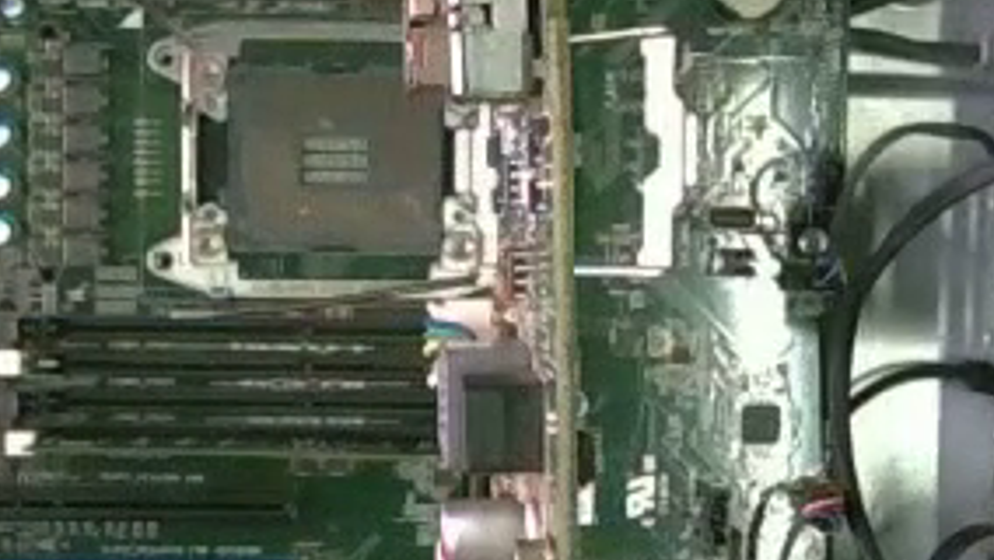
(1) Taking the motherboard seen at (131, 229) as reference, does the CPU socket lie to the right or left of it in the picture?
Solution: right
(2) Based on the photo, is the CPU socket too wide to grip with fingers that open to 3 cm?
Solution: yep
